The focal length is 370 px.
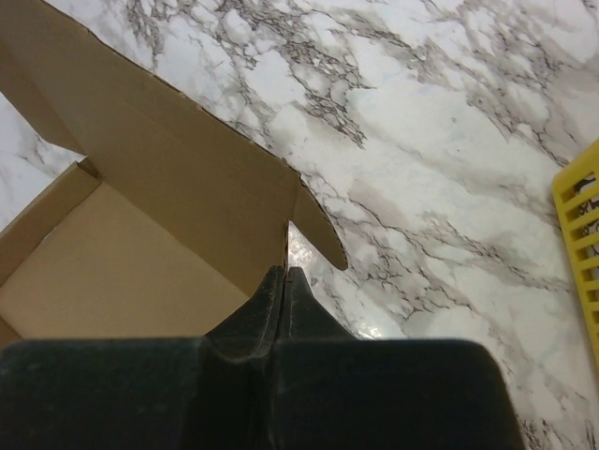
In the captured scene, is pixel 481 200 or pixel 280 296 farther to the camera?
pixel 481 200

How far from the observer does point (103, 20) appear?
1.138ft

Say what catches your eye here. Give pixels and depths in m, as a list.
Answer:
- box (141, 262): 0.285 m

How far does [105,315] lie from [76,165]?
0.117m

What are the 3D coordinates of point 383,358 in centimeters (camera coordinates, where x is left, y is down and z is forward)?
(-0.7, 1.1, 3.2)

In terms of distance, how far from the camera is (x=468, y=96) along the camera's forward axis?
31.4 cm

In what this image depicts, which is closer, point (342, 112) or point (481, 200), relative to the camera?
point (481, 200)

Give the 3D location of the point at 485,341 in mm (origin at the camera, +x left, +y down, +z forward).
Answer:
(-135, 84, 268)

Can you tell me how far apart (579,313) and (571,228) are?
6.5 centimetres

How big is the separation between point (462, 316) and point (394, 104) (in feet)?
0.595

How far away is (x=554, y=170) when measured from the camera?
0.296 meters

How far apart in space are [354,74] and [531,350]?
0.856 ft

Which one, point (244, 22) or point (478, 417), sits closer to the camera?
point (478, 417)

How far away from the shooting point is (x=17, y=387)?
0.031 metres

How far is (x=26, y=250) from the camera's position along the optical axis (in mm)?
285

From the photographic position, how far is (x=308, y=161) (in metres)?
0.305

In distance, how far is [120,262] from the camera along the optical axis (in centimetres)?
28.5

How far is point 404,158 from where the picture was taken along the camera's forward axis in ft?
0.994
